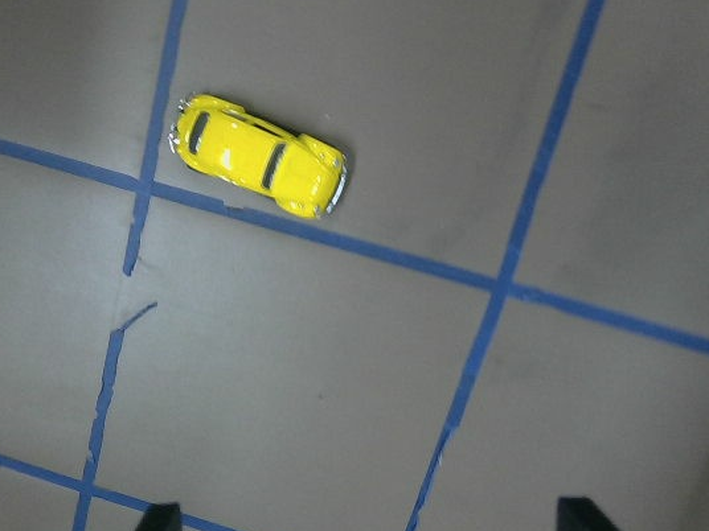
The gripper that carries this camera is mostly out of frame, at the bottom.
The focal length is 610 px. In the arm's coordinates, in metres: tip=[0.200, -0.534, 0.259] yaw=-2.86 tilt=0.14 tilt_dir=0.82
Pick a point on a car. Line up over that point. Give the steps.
Car: pixel (225, 143)
Going straight down, the gripper lands at: (385, 314)
Offset right in the picture ≈ -0.095 m
Offset up in the picture ≈ 0.113 m
Picture right, in the arm's axes = (cos(yaw), sin(yaw)) = (cos(-2.86), sin(-2.86)) = (-0.961, -0.278)
Picture up, in the arm's axes = (-sin(yaw), cos(yaw)) = (0.278, -0.961)
Move = offset right × picture right + offset up × picture up = -0.095 × (-0.961, -0.278) + 0.113 × (0.278, -0.961) = (0.123, -0.082) m
Target = tip + move = (0.200, -0.534) + (0.123, -0.082) = (0.323, -0.616) m
Length of the move = √(0.123² + (-0.082)²) = 0.148 m
Already lined up (within 0.02 m)? 0.148 ≥ 0.02, so no
